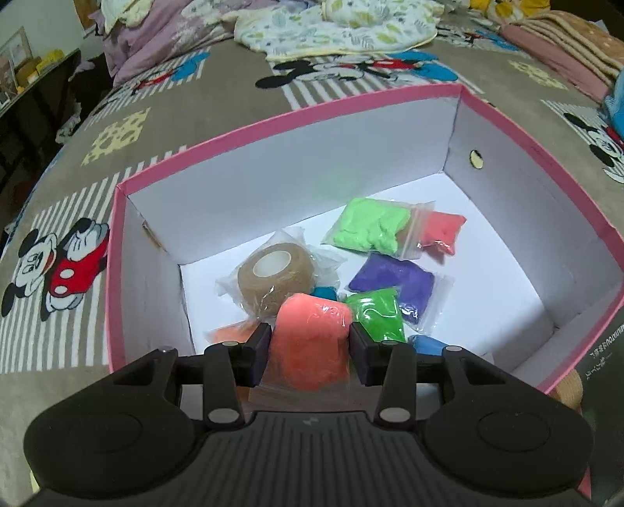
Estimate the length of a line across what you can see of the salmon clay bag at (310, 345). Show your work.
True span ≈ 4.9 cm
Edge pixels: (306, 389), (315, 296)
Span in pixels = √((315 − 306)² + (389 − 296)²) = 93 px
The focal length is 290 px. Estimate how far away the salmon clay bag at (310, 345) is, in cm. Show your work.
Distance from the camera = focal length × true span / span in pixels = 290 × 4.9 / 93 = 15.3 cm
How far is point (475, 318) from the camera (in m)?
0.19
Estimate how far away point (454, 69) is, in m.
0.44
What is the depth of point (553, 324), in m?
0.18
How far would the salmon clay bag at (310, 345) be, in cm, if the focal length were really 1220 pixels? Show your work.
Distance from the camera = focal length × true span / span in pixels = 1220 × 4.9 / 93 = 64.3 cm
